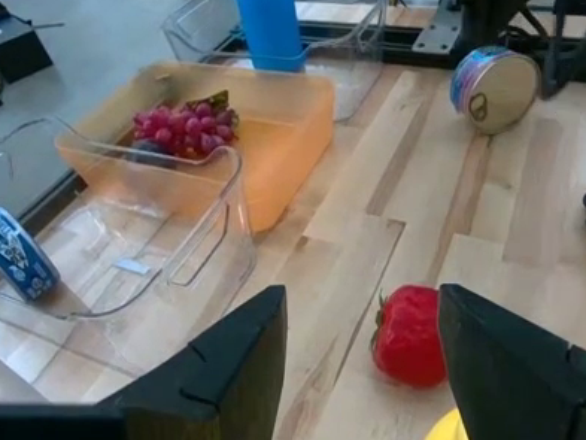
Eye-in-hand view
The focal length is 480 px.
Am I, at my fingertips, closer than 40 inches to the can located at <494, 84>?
Yes
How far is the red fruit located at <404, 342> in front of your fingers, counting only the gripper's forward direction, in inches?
6.5
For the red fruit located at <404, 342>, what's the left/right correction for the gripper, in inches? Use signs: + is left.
-1.7
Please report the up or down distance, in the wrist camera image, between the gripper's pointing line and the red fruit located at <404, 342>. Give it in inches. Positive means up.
-4.9
